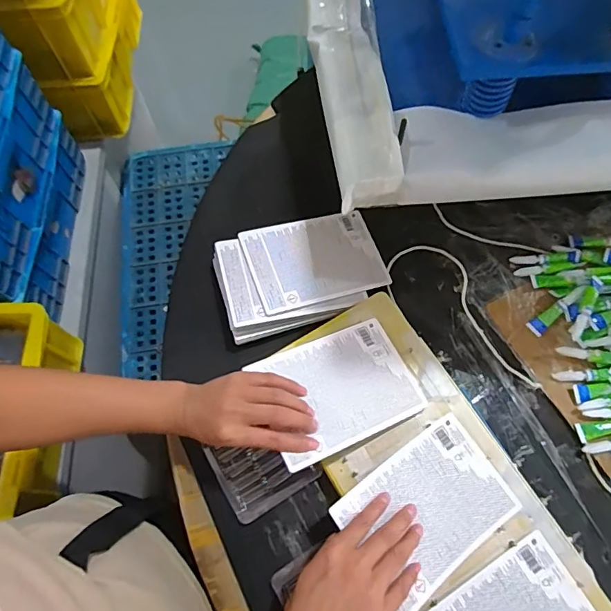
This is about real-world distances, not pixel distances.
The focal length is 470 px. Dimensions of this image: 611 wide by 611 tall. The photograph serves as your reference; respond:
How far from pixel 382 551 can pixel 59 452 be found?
524 millimetres

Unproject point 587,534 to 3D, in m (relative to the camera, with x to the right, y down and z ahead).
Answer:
(0.301, 0.244, 0.497)

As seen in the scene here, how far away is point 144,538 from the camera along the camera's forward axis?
454 mm

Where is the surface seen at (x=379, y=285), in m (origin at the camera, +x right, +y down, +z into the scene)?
(0.092, -0.026, 0.585)

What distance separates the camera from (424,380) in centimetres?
51.8

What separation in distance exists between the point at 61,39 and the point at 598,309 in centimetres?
86.1

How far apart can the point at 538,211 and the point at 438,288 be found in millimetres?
182

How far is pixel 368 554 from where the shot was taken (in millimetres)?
403

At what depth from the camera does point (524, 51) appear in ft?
1.397

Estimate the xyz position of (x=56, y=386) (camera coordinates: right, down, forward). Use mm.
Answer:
(-219, 71, 411)

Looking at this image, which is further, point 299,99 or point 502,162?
point 299,99

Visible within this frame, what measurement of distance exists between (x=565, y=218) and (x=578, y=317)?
0.480 ft

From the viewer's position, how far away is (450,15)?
44.7 cm

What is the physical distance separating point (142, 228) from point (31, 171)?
0.304 m

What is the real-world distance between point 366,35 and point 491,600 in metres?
0.598

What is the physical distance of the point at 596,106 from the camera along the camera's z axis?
474 millimetres

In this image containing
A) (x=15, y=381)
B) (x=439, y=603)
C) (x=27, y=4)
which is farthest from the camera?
(x=27, y=4)

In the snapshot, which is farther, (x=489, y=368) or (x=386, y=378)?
(x=489, y=368)

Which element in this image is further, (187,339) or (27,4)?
(27,4)

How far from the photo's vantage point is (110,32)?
32.90 inches

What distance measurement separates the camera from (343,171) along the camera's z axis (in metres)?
0.479

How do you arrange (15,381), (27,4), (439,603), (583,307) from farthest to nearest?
(27,4) → (583,307) → (439,603) → (15,381)

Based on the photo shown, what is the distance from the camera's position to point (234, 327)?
534mm
